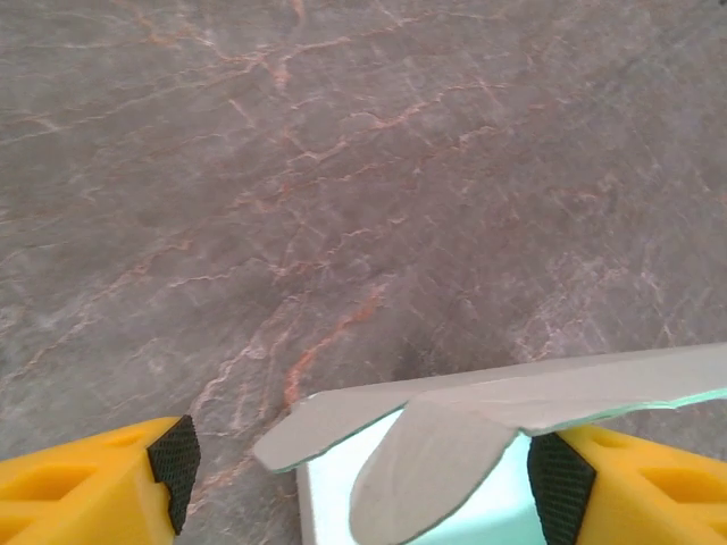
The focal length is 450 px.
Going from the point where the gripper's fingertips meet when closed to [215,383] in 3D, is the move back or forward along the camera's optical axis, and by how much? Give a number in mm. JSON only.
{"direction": "forward", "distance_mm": 132}

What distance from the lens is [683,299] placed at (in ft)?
1.189

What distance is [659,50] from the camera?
46.7 centimetres

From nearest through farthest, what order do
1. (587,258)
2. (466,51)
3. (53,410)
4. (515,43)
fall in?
(53,410)
(587,258)
(466,51)
(515,43)

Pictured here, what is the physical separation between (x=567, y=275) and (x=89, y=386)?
309 millimetres

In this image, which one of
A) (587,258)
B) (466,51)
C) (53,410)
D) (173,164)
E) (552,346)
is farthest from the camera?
(466,51)

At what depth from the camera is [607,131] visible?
1.299ft

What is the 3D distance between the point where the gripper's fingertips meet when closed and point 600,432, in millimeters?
45

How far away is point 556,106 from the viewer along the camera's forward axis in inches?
15.04

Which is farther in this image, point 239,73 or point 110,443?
point 239,73

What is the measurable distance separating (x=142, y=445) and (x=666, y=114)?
0.530 metres

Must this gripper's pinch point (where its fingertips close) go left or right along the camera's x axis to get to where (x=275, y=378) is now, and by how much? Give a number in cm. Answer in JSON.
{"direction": "left", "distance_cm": 4.5}

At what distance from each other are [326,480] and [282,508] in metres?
0.025

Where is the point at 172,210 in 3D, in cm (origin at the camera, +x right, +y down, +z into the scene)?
(-10.2, -3.5, 24.4)

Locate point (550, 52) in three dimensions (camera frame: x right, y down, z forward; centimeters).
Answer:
(17.5, -20.0, 40.2)

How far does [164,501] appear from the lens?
80 millimetres

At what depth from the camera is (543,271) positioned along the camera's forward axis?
1.052ft

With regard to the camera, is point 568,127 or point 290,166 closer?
point 290,166

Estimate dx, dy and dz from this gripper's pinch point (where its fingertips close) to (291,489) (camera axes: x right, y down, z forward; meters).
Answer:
(-0.034, 0.073, 0.128)

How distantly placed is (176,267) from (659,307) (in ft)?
1.163

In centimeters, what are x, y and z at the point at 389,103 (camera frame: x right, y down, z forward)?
(2.2, -12.2, 31.9)

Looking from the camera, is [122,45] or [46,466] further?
[122,45]

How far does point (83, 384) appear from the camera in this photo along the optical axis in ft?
0.676

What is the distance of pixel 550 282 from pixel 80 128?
1.023ft

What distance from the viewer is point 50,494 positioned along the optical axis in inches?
2.78

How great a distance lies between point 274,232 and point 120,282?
0.278 feet

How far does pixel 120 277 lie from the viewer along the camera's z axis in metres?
0.225
